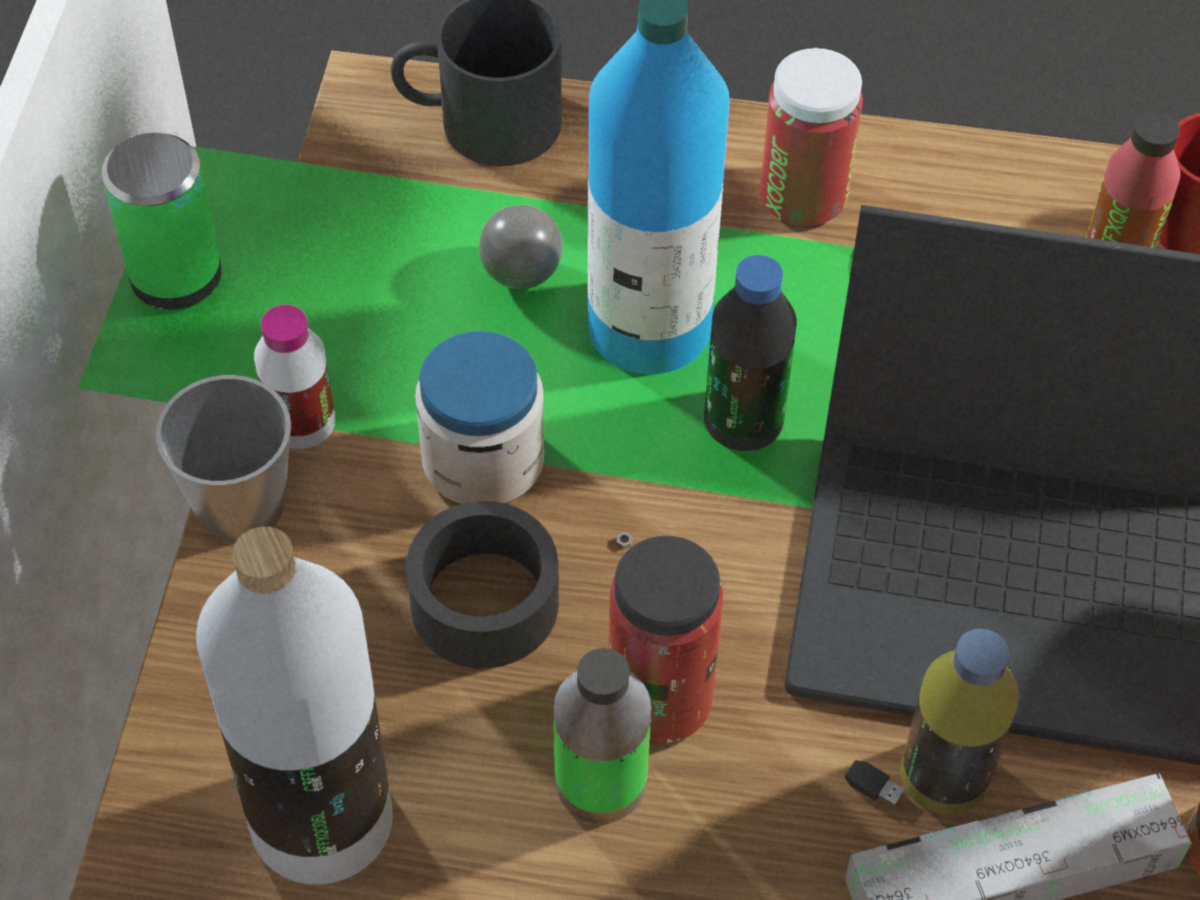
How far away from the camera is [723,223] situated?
5.401ft

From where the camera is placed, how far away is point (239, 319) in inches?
62.67

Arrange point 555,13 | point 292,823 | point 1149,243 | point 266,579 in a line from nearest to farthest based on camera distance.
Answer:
point 266,579, point 292,823, point 1149,243, point 555,13

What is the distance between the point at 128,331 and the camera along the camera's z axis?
62.40 inches

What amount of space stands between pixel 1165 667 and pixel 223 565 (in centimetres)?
61.6

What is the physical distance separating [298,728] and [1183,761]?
0.569 metres

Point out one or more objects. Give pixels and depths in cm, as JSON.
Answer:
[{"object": "bottle", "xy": [601, 738], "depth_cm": 128.9}]

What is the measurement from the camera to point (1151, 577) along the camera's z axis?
146.3cm

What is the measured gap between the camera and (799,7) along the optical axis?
2.783 m

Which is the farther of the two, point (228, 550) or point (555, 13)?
point (555, 13)

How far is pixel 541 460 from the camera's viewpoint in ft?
4.938

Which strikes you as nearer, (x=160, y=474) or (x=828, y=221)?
(x=828, y=221)

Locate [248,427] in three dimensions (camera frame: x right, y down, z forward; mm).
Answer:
(-234, -15, 1486)

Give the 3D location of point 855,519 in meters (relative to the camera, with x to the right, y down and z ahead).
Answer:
(0.170, 0.046, 1.485)

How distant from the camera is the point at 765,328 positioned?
4.694 ft

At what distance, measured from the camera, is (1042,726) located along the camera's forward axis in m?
1.401

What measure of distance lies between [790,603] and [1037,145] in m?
0.453

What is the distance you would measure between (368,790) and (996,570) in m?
0.446
